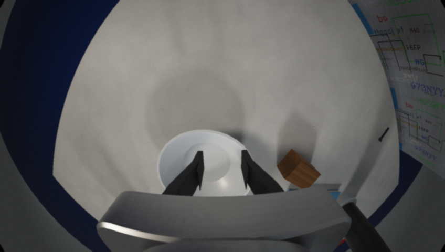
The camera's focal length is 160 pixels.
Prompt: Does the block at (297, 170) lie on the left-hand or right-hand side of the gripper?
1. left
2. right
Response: 2. right

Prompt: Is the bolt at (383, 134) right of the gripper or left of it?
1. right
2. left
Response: 1. right

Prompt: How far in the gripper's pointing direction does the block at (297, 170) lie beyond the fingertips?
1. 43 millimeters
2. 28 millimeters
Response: 2. 28 millimeters

